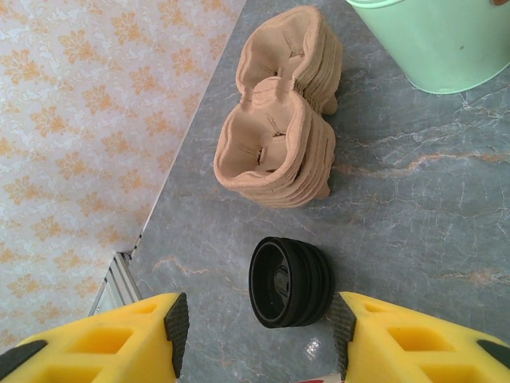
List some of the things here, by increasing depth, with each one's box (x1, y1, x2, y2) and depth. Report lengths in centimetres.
light green bucket: [347, 0, 510, 94]; 23.9 cm
black plastic cup: [249, 237, 335, 328]; 28.4 cm

